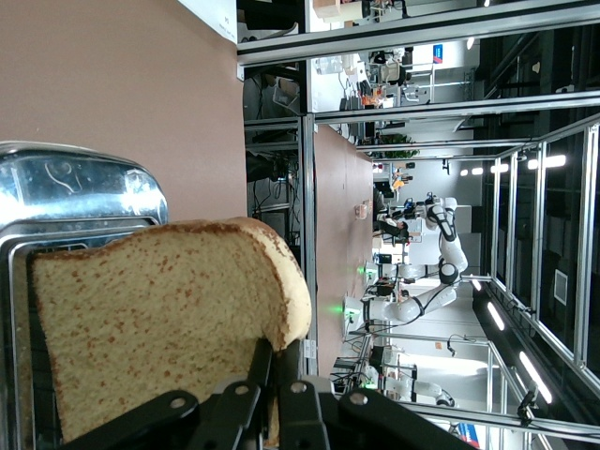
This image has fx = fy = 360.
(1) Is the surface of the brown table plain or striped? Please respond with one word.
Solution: Plain
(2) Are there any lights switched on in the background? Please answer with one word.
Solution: Yes
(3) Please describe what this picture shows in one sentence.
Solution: A black gripper holds a slice of bread at a shiny metal toaster on a brown table, with metal framing and white robot arms in the background.
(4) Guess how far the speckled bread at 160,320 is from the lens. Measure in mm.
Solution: Approximately 157 mm.
